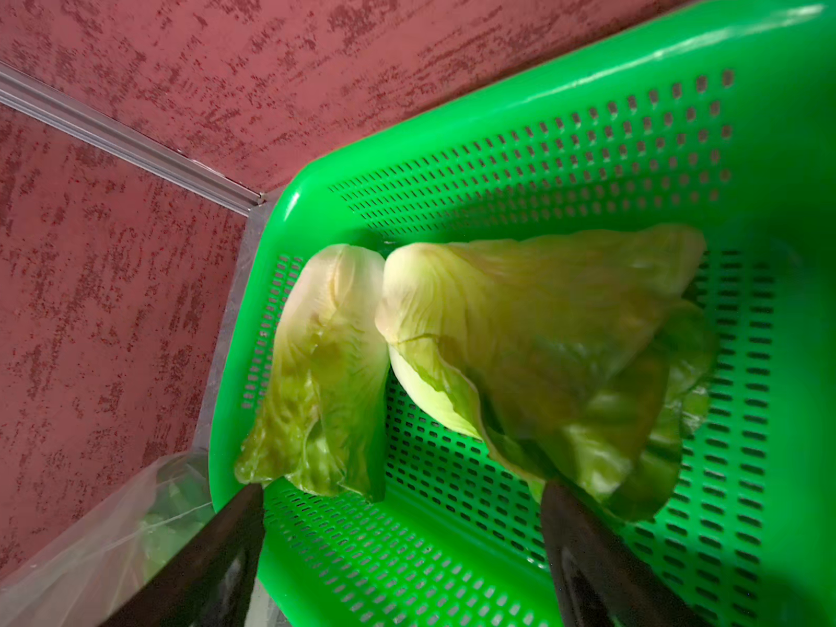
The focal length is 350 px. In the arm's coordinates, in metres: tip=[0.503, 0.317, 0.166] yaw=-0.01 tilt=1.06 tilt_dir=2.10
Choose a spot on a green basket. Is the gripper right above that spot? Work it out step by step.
Green basket: at (721, 120)
Spot straight below the gripper: (574, 484)
Offset right in the picture ~ 0.097 m
Offset up in the picture ~ 0.128 m
Picture right, in the arm's axes = (cos(yaw), sin(yaw)) = (cos(-0.01), sin(-0.01)) = (1.000, -0.010)
Picture up, in the arm's axes = (-sin(yaw), cos(yaw)) = (0.010, 1.000)
Move = offset right * picture right + offset up * picture up = 0.097 * (1.000, -0.010) + 0.128 * (0.010, 1.000) = (0.098, 0.127) m
Goal = tip + move = (0.503, 0.317) + (0.098, 0.127) = (0.601, 0.444) m
Length of the move = sqrt(0.098**2 + 0.127**2) = 0.160 m
Lined up (within 0.02 m)? 0.160 >= 0.02, so no
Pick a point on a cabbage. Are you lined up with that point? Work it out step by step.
Cabbage: at (316, 436)
Spot straight below the gripper: (574, 484)
Offset right in the picture ~ -0.102 m
Offset up in the picture ~ 0.022 m
Picture right, in the arm's axes = (cos(yaw), sin(yaw)) = (cos(-0.01), sin(-0.01)) = (1.000, -0.010)
Picture up, in the arm's axes = (-sin(yaw), cos(yaw)) = (0.010, 1.000)
Move = offset right * picture right + offset up * picture up = -0.102 * (1.000, -0.010) + 0.022 * (0.010, 1.000) = (-0.102, 0.023) m
Goal = tip + move = (0.503, 0.317) + (-0.102, 0.023) = (0.401, 0.340) m
Length of the move = sqrt((-0.102)**2 + 0.023**2) = 0.105 m
Lined up (within 0.02 m)? 0.105 >= 0.02, so no
